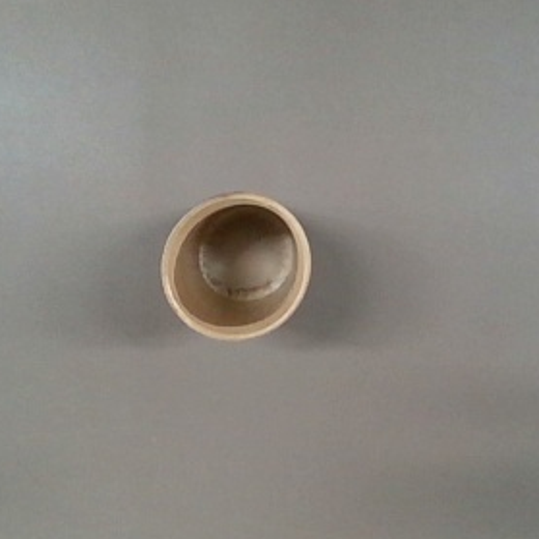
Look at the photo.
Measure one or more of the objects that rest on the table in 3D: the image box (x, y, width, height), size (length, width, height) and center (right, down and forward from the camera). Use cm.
- beige cup: [162, 193, 149, 147], [8.5, 7.9, 11.5], [-1.7, -0.7, 47.3] cm

